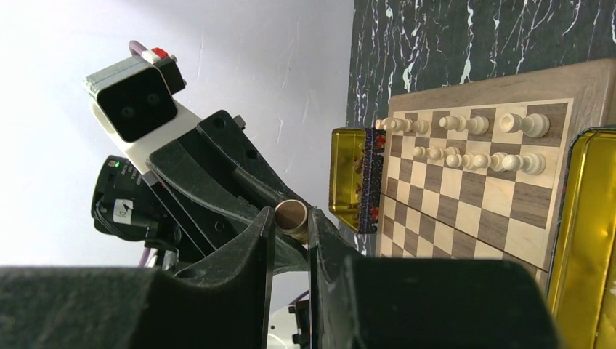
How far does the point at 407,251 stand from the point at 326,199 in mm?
411

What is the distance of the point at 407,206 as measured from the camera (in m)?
0.41

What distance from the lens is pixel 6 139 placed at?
2.080 ft

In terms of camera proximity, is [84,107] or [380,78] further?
[84,107]

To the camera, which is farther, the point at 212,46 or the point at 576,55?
the point at 212,46

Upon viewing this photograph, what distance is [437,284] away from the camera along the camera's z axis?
0.107 feet

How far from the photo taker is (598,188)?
0.611 feet

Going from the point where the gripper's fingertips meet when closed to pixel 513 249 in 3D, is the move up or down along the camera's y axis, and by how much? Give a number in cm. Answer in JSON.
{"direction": "down", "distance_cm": 3.9}

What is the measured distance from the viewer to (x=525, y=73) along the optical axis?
24.3 cm

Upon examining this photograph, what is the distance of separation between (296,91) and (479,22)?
0.46m

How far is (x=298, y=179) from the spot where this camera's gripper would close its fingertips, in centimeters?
62.9

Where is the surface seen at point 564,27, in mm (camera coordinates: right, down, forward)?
(196, -114, 238)

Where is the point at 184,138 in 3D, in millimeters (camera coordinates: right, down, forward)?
(-81, -26, 205)

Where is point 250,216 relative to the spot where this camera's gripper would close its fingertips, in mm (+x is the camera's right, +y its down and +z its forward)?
(-23, 3, 19)

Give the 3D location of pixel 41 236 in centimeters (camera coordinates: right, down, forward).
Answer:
(-58.6, 12.9, 68.2)

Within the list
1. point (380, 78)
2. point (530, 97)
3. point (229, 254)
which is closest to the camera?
point (229, 254)

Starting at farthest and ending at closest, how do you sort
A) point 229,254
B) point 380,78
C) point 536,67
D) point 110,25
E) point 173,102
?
point 110,25, point 380,78, point 536,67, point 173,102, point 229,254

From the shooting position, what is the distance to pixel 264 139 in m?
0.74

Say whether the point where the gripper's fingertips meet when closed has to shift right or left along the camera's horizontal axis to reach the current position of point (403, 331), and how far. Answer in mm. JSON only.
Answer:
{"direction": "right", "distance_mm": 17}

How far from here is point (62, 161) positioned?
663mm

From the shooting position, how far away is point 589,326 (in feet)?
0.68

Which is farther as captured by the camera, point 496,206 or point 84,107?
point 84,107

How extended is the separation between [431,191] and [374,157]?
0.442 ft

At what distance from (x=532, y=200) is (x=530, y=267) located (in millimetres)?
51

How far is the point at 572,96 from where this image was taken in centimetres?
20.8

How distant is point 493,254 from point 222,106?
0.61 metres

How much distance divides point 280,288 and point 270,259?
767 mm
